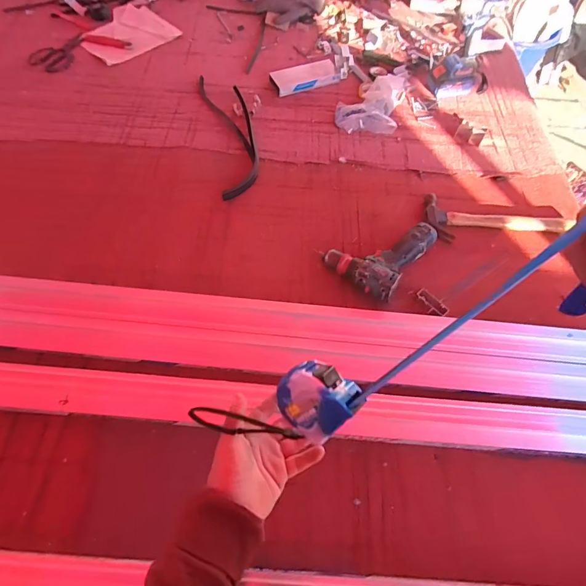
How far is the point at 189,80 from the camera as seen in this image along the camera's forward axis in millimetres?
1064

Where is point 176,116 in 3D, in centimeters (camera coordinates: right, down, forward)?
(-29.9, -45.5, 99.8)

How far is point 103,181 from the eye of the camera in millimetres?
902

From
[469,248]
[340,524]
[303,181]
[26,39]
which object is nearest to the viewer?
[340,524]

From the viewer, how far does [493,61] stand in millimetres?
1192

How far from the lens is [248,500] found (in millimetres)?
398

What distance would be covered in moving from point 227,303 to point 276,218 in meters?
0.234

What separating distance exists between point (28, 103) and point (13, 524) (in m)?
0.967

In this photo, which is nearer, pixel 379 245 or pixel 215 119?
pixel 379 245

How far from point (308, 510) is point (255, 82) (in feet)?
3.388

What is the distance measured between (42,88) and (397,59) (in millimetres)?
993

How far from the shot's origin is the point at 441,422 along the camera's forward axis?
24.98 inches

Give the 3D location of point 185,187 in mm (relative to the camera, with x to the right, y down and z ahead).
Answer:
(-246, -241, 885)

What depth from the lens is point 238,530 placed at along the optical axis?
38.1 cm

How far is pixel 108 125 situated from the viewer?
3.160 feet

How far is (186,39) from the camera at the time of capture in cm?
115.4

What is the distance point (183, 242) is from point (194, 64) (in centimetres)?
62.1

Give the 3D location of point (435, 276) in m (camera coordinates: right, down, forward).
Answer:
(0.316, -0.038, 0.860)

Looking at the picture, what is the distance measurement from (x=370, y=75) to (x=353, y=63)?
63 mm

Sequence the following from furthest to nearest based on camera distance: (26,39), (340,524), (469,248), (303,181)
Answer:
(26,39) > (303,181) > (469,248) > (340,524)

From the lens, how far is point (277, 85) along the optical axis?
1.042 metres

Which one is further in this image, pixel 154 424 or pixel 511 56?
pixel 511 56

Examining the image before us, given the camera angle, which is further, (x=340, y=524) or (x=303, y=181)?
(x=303, y=181)
